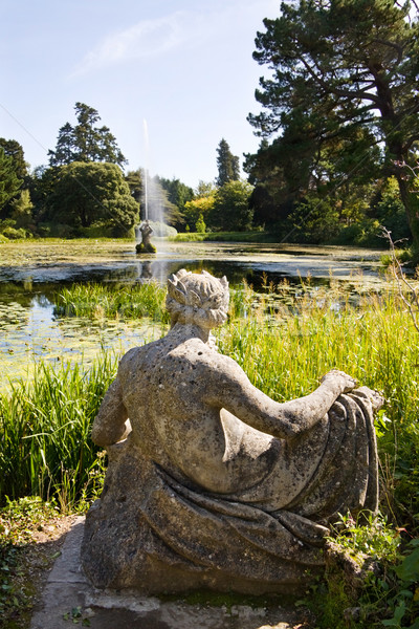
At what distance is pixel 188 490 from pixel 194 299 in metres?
0.81

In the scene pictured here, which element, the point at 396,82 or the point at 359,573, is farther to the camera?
the point at 396,82

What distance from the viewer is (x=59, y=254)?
22969 mm

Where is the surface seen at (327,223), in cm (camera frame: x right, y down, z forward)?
(755, -580, 3372)

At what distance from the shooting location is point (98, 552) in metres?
2.30

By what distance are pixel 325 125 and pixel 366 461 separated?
16.7 meters

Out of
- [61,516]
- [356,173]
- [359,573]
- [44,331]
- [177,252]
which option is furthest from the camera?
[177,252]

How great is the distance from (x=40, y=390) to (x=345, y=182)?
1597 centimetres

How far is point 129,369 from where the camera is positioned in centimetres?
227

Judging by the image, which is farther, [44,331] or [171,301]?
[44,331]

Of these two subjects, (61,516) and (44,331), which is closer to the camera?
(61,516)

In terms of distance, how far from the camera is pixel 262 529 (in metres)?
2.18

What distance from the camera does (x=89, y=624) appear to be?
208 cm

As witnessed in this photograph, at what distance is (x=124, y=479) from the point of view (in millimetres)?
2375

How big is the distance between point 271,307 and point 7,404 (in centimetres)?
624

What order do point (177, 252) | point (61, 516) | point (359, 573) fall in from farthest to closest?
point (177, 252) → point (61, 516) → point (359, 573)

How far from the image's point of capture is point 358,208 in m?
35.4

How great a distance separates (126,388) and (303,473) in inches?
33.1

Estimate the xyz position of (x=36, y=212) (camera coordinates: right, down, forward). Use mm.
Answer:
(-13982, -8237, 42469)

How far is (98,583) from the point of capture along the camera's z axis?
227 centimetres

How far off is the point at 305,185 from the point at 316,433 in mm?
16781

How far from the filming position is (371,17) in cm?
1641

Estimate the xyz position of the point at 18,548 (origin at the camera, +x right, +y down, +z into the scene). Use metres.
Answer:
(-0.98, 1.20, 2.70)
